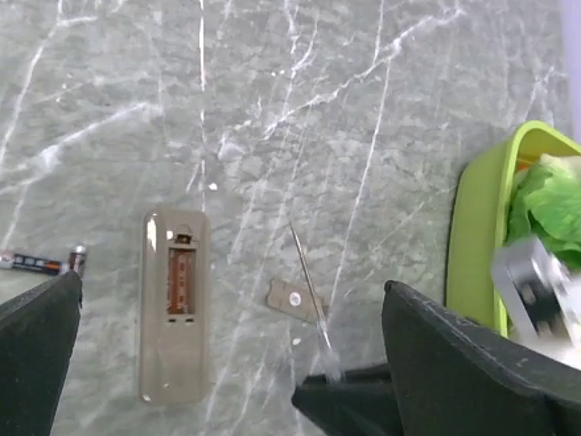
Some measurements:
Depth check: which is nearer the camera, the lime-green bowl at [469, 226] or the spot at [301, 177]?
The spot at [301, 177].

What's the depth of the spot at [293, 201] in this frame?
Roughly 17.4 inches.

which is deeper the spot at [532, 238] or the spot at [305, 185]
The spot at [305, 185].

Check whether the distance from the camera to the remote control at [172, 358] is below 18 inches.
Yes.

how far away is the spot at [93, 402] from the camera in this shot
Roughly 12.6 inches.

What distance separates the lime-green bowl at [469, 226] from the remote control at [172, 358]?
Roughly 13.0 inches.

